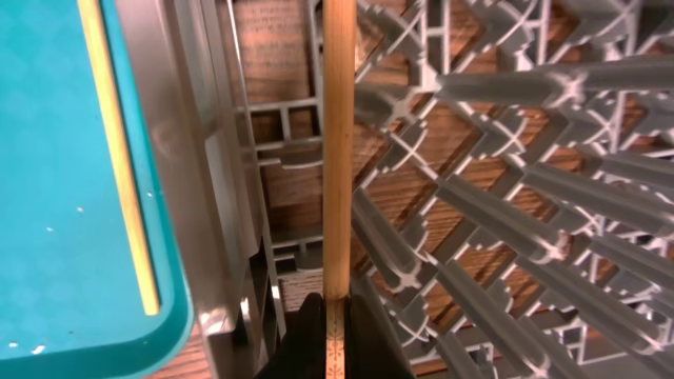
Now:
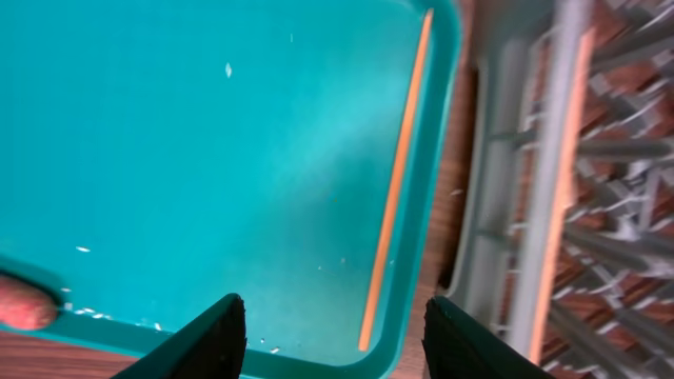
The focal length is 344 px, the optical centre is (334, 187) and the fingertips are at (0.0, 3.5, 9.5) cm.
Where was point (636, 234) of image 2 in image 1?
[440, 80]
